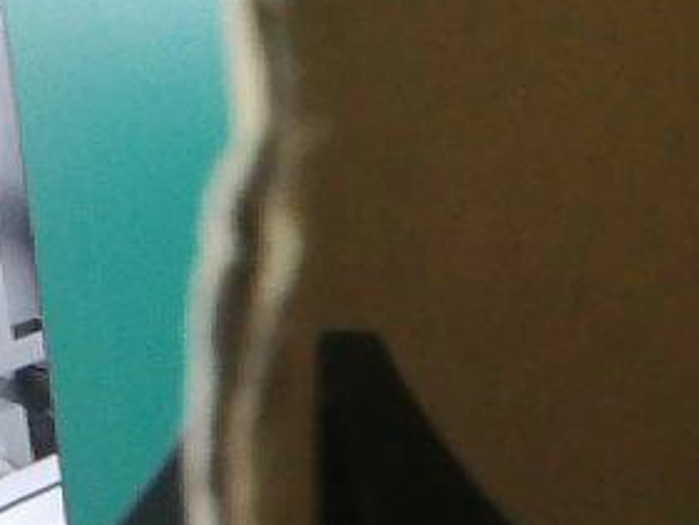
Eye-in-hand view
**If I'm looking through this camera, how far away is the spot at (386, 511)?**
Around 87 mm.

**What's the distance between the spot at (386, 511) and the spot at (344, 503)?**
That's roughly 5 mm.

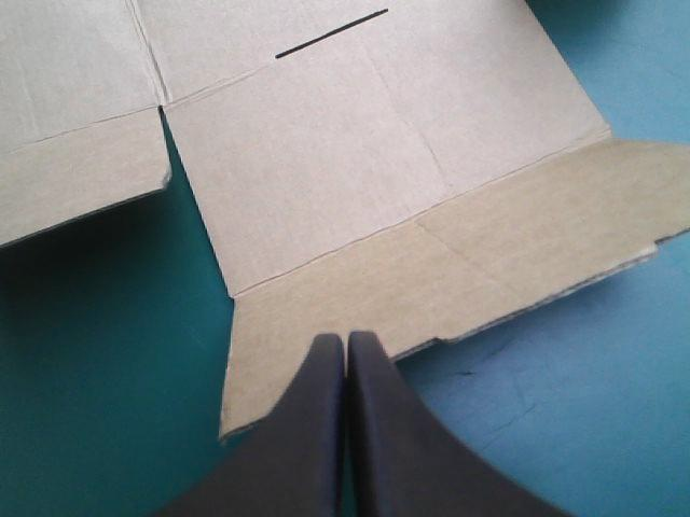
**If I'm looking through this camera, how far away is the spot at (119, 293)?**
Around 230 mm.

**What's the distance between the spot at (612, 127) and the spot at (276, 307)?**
That's roughly 160 mm.

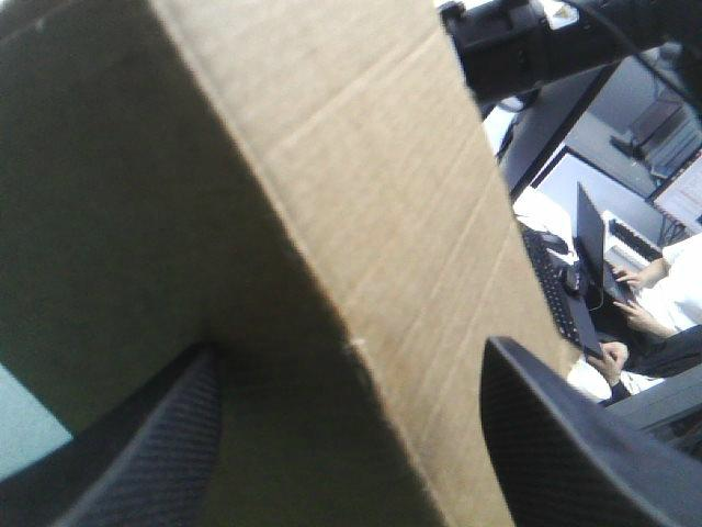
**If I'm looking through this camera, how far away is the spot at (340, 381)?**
Around 112 mm.

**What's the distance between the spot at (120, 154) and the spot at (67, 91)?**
That's roughly 14 mm.

